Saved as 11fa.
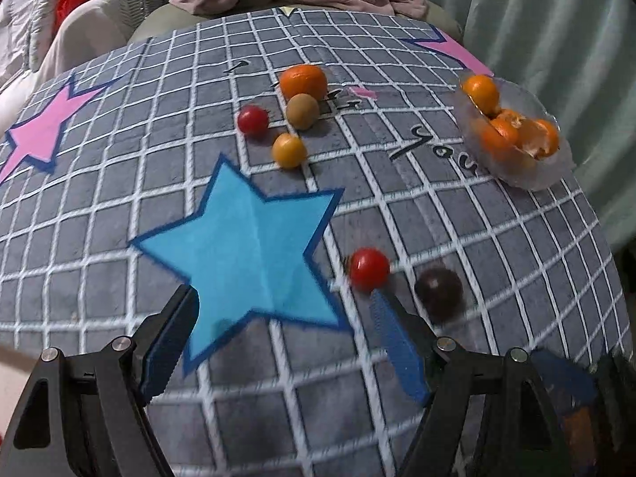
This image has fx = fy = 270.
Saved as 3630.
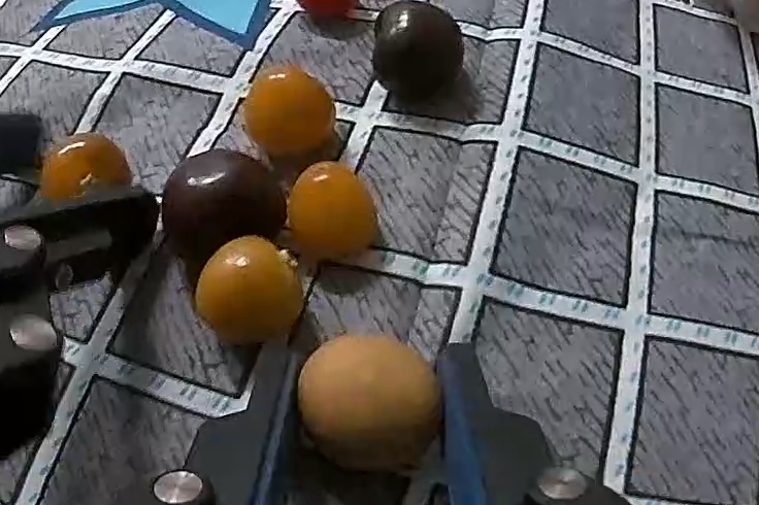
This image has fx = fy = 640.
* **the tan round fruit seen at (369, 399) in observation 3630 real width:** 1.0 in
